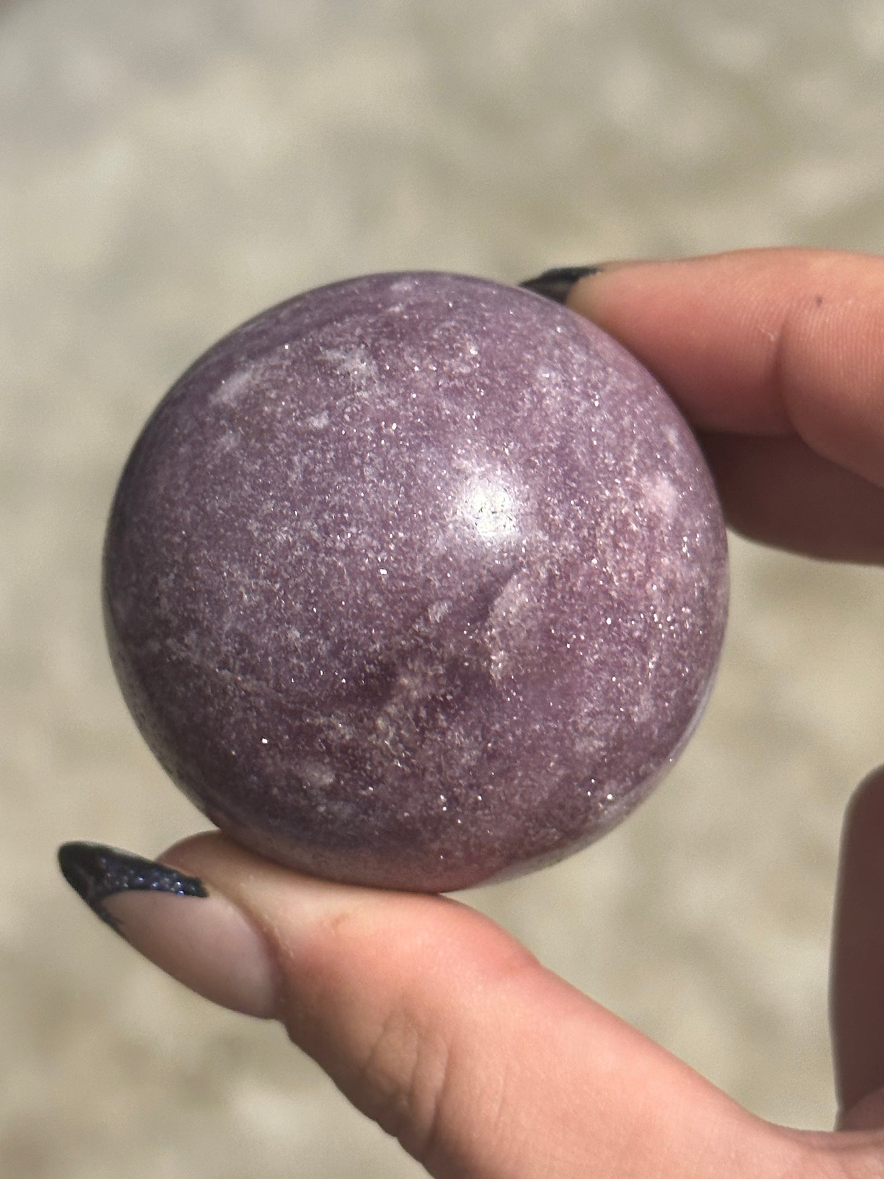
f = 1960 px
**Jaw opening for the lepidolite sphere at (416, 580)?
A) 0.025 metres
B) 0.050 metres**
B) 0.050 metres

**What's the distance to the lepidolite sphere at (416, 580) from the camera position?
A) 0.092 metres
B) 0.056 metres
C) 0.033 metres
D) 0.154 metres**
D) 0.154 metres

